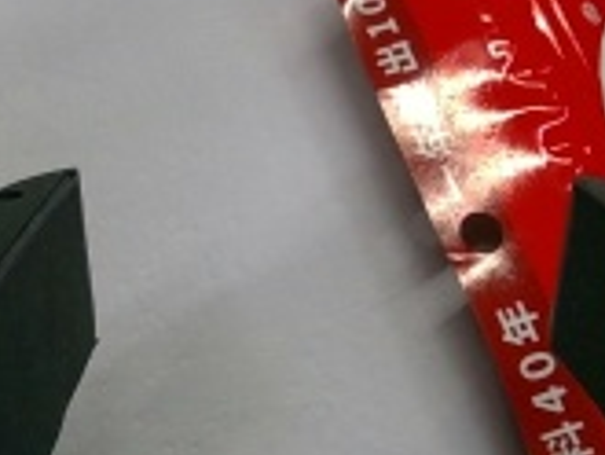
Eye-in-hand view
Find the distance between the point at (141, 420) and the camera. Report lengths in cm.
12.9 cm
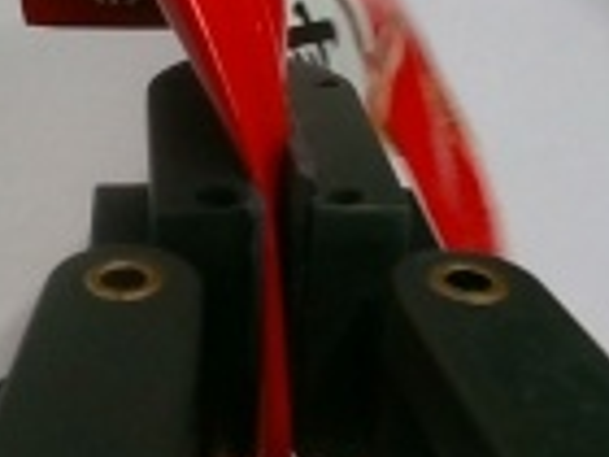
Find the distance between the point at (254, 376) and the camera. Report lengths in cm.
8.7 cm
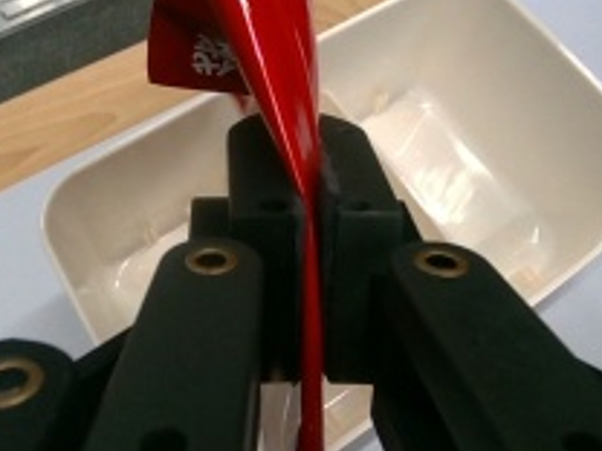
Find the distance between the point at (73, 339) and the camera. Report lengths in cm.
30.5 cm
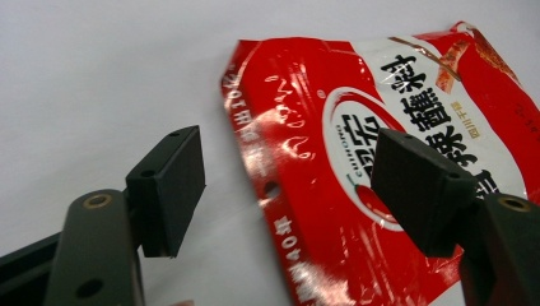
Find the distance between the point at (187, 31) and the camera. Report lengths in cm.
16.9 cm
